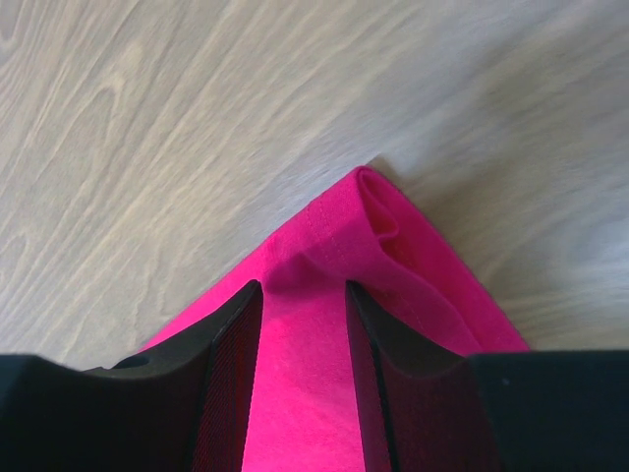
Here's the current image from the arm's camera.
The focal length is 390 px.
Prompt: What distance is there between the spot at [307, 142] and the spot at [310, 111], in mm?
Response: Around 11 millimeters.

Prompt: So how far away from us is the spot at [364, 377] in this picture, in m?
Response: Around 0.090 meters.

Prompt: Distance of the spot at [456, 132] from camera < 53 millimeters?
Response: No.

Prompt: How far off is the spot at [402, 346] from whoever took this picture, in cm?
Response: Around 8.4 centimeters.

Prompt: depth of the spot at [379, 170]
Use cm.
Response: Around 13.5 centimeters.

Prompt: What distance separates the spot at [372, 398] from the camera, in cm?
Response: Around 7.5 centimeters.

